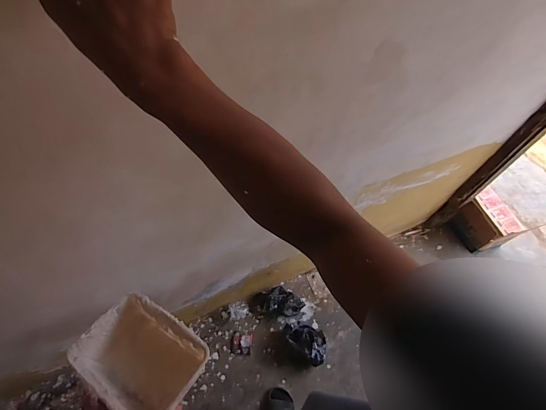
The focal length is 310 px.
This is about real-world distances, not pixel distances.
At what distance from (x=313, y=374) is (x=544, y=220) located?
1571 millimetres

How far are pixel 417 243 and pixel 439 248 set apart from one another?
0.111 metres

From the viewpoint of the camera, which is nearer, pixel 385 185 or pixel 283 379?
pixel 385 185

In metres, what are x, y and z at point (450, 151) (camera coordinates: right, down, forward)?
(0.590, -0.176, 1.035)

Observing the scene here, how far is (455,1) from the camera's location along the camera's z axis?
1.674 feet

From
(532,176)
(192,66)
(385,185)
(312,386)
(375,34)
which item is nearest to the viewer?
(192,66)

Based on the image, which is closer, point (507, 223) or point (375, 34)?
point (375, 34)

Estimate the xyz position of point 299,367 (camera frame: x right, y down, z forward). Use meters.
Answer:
(0.110, 0.679, 1.302)

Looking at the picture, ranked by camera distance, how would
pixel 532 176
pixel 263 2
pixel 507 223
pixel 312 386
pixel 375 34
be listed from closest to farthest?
pixel 263 2
pixel 375 34
pixel 312 386
pixel 507 223
pixel 532 176

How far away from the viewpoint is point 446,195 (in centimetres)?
136.2

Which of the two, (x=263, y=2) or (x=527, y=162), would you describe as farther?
(x=527, y=162)

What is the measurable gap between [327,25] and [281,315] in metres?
1.207

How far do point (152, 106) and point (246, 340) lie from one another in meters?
1.293

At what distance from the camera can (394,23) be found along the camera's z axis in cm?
49.3

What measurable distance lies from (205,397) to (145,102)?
1.317 m

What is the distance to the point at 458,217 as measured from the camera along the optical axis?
5.107 feet

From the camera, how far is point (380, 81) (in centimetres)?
59.3

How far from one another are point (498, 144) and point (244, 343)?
126.8 centimetres

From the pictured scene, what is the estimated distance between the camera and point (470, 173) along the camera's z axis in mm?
1254

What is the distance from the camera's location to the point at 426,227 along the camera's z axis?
1.580m

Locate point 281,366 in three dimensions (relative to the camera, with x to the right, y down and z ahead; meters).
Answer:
(0.035, 0.677, 1.305)

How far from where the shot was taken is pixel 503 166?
1252mm

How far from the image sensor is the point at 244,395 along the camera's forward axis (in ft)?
4.113
